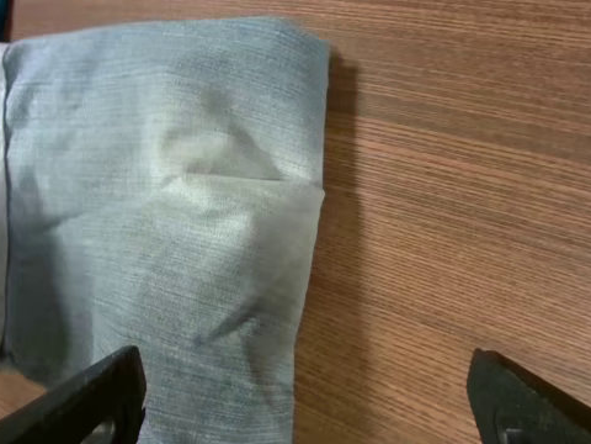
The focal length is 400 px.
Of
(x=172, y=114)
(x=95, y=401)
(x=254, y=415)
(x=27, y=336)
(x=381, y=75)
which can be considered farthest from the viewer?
(x=27, y=336)

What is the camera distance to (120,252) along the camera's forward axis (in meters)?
0.209

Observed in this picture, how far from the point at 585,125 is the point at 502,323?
0.105 metres

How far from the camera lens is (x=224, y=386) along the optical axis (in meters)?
0.182

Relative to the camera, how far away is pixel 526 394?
0.070 meters

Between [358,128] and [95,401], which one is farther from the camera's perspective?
[358,128]

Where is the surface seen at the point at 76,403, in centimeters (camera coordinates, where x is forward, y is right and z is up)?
(6.9, -3.7, -3.1)

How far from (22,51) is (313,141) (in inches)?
7.52

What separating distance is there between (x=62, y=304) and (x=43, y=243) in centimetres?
3.8

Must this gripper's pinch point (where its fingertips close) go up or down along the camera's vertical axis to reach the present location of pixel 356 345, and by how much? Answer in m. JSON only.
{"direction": "down", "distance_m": 0.035}

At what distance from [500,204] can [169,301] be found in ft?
0.554

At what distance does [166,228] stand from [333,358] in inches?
4.55

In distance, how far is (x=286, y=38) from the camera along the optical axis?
7.69 inches

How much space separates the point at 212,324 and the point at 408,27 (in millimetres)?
188

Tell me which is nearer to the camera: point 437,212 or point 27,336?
point 437,212

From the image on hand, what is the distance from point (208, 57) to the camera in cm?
20.3

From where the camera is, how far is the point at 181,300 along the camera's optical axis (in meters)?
0.183

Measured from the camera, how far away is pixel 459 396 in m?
0.201

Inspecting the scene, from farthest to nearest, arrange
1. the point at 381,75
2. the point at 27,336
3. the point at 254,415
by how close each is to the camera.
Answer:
the point at 27,336
the point at 381,75
the point at 254,415

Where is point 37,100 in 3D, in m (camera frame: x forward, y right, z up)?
(0.241, -0.152, 0.072)

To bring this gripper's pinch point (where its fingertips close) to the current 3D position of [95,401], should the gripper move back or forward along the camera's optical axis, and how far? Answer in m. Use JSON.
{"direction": "back", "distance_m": 0.021}

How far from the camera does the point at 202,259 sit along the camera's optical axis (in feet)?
0.592

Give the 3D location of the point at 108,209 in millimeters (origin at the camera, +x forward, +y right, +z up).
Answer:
(220, -100, 7)

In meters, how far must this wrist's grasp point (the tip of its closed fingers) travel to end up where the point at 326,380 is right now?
0.144

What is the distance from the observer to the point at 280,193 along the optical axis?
7.38 inches

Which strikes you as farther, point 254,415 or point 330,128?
point 330,128

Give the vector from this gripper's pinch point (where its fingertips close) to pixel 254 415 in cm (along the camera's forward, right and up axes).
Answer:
(8.7, -2.3, -5.3)
